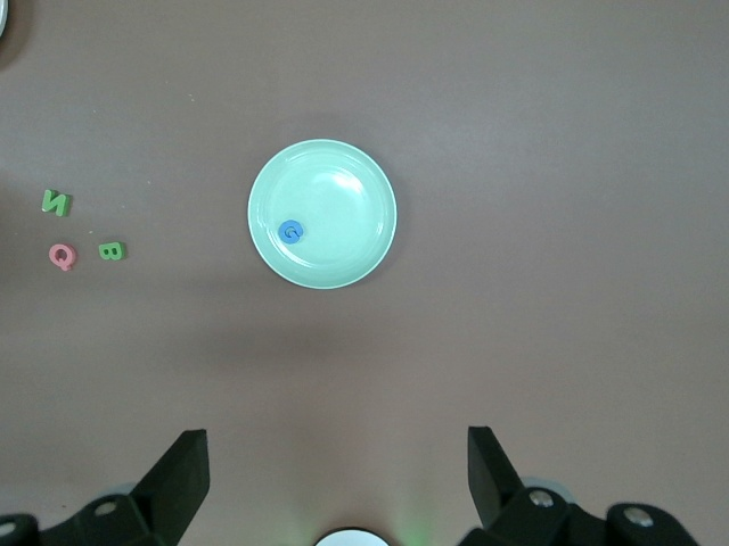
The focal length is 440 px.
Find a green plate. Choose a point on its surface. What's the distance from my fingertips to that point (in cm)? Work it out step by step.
Where the fingertips would meet: pixel (337, 435), depth: about 16.4 cm
Green plate: pixel (322, 209), depth: about 60.5 cm
Forward = object depth - fingertip depth = 60.5 - 16.4 = 44.1 cm
Right of the fingertips: about -5.0 cm
Down from the fingertips: about -14.9 cm
Total distance = sqrt(forward^2 + right^2 + down^2) = sqrt(44.1^2 + (-5.0)^2 + (-14.9)^2) = 46.8 cm
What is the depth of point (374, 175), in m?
0.59
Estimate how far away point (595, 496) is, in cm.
67.5
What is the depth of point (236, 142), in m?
0.60
